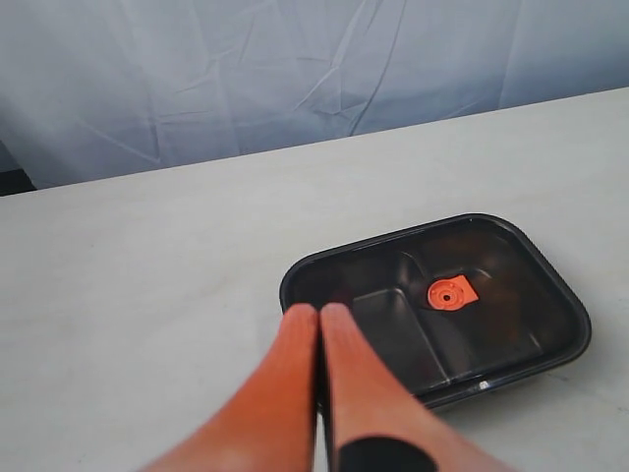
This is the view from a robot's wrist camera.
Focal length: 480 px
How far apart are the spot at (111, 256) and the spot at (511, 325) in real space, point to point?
408 mm
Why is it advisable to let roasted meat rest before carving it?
Resting allows the juices to redistribute, so that less is lost when the meat is carved.
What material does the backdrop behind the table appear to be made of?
The backdrop appears to be made of a thin, wrinkled fabric or sheet-like material.
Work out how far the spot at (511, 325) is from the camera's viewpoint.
411 mm
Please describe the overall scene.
A black tray with rounded corners and a divider rests on a pale, flat surface, with a small orange-red piece inside it. The blurred orange fingers of a gripper extend in from the bottom edge. A wrinkled, light-coloured sheet hangs in the background.
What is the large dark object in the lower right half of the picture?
A black divided tray.
